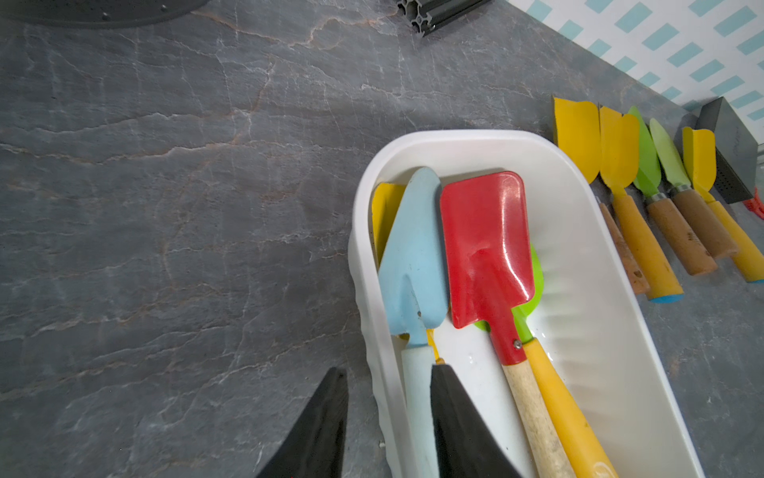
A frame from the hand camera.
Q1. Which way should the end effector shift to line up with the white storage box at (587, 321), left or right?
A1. right

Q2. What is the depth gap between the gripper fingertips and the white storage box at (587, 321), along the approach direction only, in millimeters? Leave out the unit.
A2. 81

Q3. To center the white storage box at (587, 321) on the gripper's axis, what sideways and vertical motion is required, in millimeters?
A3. right 145, down 50

